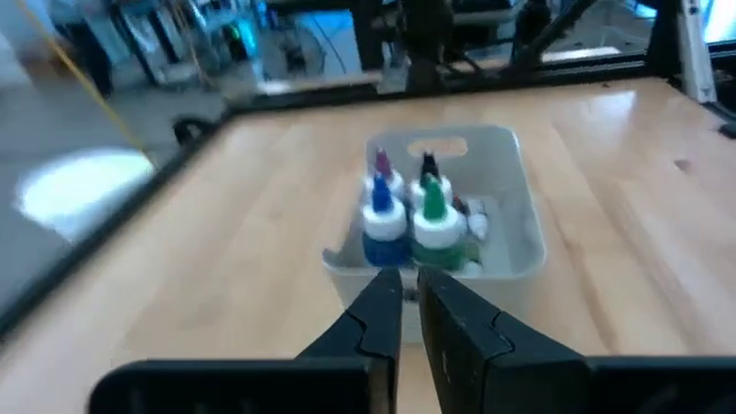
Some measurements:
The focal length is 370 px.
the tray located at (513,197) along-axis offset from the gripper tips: 19.9 cm
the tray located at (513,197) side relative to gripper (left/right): right
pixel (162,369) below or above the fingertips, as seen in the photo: below
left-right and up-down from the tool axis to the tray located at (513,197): right: 10.8 cm / down: 3.9 cm
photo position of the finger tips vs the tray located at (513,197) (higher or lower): lower
